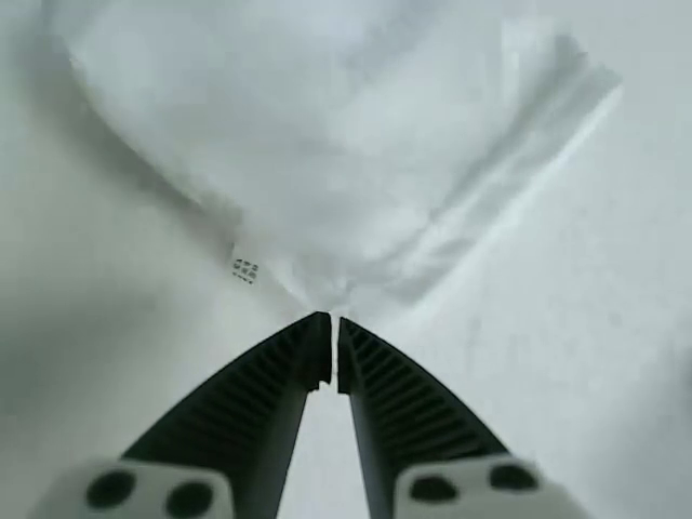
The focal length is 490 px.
The picture puts pixel [535, 266] at a depth of 7.9 inches.
In camera coordinates, pixel [127, 374] has a depth of 7.2 inches.
Comparing pixel [258, 356] with pixel [61, 130], the nearer to the camera is pixel [258, 356].
Seen from the camera, pixel [464, 171] lies at a depth of 7.8 inches.
Pixel [127, 374] and pixel [279, 398] are 4.2 inches apart.
The distance from the camera to pixel [279, 398] is 3.9 inches.
In camera coordinates, pixel [85, 354] has a depth of 7.1 inches.
The real-world distance between pixel [61, 130] and pixel [258, 356] is approximately 5.1 inches.
